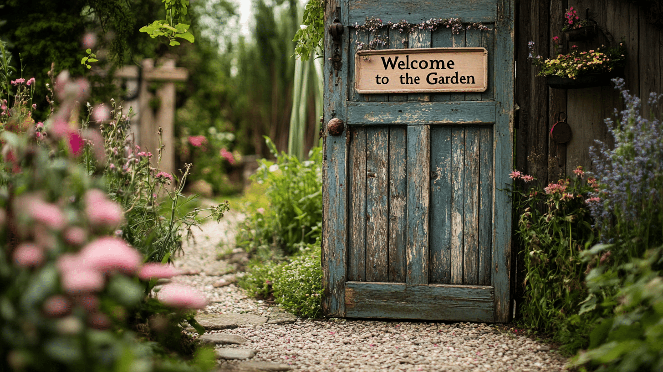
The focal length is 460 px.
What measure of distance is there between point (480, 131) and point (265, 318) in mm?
1663

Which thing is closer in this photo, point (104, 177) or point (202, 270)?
point (104, 177)

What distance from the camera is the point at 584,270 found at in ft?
7.46

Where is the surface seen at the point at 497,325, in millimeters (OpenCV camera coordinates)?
(924, 775, 2539)

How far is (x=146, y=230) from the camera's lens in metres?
2.19

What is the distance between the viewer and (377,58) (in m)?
2.62

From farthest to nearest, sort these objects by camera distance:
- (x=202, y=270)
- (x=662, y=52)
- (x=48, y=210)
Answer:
(x=202, y=270)
(x=662, y=52)
(x=48, y=210)

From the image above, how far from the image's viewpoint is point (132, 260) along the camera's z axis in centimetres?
102

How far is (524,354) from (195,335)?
163 cm

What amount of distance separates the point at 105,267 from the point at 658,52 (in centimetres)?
267

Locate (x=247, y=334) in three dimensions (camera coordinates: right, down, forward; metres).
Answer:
(-0.45, 0.80, 2.47)

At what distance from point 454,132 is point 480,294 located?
36.2 inches

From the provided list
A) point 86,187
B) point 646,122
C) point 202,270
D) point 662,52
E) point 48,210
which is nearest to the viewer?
point 48,210

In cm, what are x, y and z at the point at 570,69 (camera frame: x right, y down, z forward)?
(121, -58, 231)

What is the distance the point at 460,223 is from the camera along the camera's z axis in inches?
102

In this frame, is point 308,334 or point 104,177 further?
point 308,334

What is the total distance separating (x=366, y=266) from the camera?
269cm

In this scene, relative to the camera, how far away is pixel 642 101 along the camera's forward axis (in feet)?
7.75

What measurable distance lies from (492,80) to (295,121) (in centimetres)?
218

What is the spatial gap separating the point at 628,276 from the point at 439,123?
1219 millimetres

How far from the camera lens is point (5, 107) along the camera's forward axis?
212 centimetres

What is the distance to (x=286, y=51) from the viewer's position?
8.40 meters

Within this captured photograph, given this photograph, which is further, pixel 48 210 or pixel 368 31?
pixel 368 31
